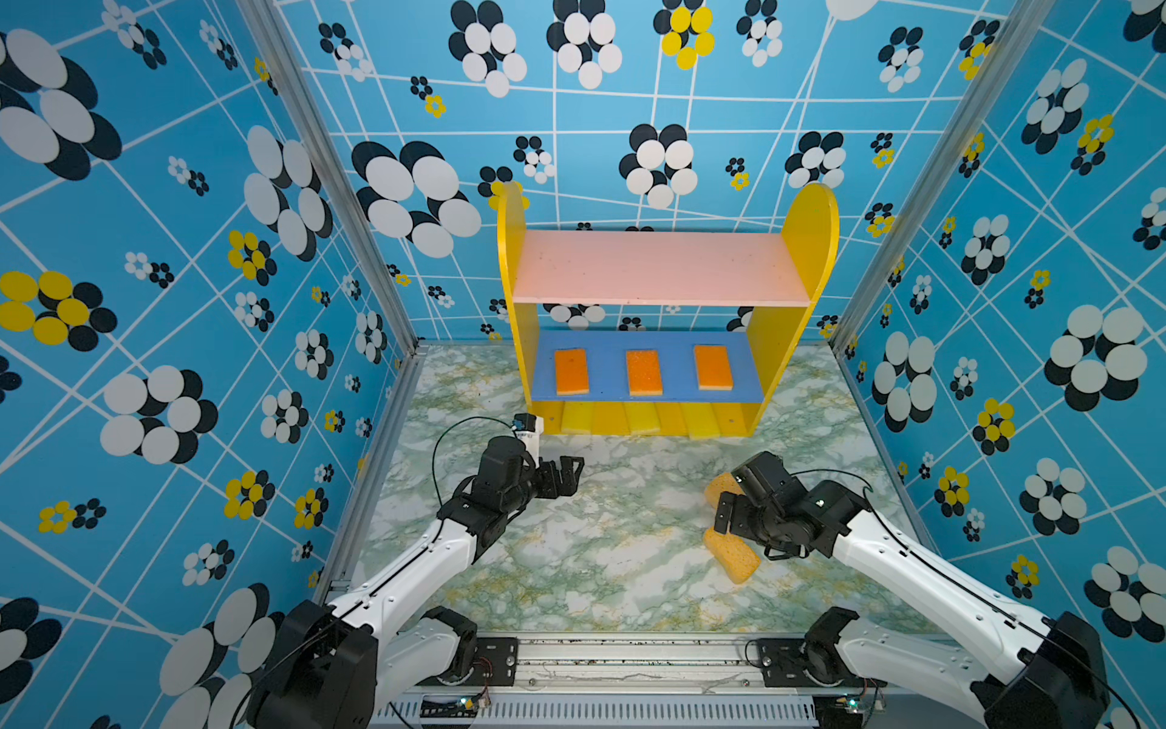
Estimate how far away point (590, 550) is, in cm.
87.6
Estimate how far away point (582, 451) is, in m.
1.023
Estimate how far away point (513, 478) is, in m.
0.665
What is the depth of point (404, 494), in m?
0.955
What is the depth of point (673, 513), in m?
0.924
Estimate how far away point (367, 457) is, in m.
1.072
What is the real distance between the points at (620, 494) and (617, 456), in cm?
9.5
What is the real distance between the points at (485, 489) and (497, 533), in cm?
6.4
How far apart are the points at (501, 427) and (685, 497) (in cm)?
45.1
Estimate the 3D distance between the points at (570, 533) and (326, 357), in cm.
60.8
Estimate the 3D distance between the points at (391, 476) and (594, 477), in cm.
44.6
